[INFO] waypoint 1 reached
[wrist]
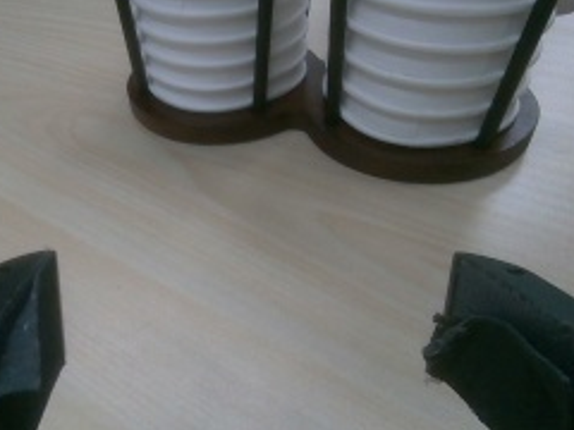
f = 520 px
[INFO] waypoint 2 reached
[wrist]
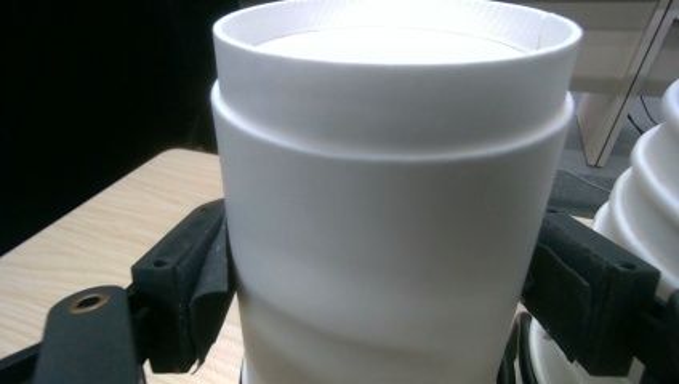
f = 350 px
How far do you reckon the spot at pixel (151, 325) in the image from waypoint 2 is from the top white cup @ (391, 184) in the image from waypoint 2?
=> 54 mm
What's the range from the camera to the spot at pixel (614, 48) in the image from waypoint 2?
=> 1212 mm
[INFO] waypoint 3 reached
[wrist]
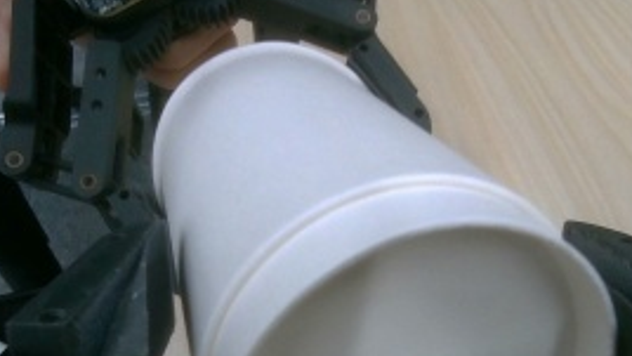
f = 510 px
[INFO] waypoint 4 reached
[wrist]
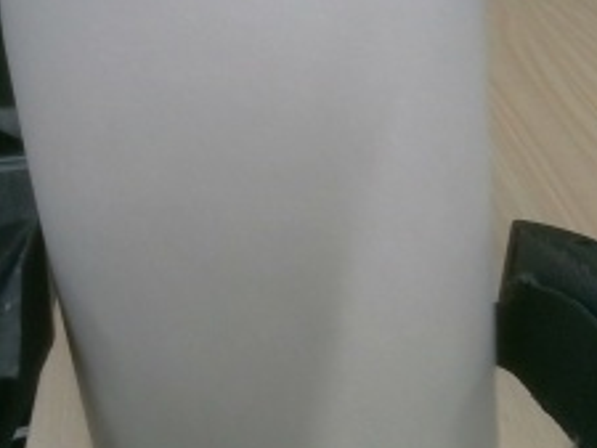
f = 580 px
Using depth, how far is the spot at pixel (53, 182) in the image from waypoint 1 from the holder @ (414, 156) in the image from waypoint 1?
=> 167 mm
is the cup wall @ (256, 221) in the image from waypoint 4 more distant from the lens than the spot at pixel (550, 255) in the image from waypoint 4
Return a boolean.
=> false
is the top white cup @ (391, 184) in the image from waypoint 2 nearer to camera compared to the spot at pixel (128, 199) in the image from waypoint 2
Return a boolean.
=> true
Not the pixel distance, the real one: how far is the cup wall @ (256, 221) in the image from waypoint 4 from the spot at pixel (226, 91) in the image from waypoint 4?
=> 15 mm
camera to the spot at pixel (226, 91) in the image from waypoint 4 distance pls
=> 62 mm
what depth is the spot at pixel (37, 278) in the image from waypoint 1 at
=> 81 mm
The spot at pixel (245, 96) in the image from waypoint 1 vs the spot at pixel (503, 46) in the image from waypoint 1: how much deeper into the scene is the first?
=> 47 mm
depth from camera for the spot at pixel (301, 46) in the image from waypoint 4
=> 62 mm
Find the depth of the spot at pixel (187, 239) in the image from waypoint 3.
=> 86 mm
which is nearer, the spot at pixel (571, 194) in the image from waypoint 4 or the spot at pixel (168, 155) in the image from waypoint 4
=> the spot at pixel (168, 155) in the image from waypoint 4
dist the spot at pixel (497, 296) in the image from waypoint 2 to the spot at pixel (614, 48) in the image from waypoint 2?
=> 1570 mm
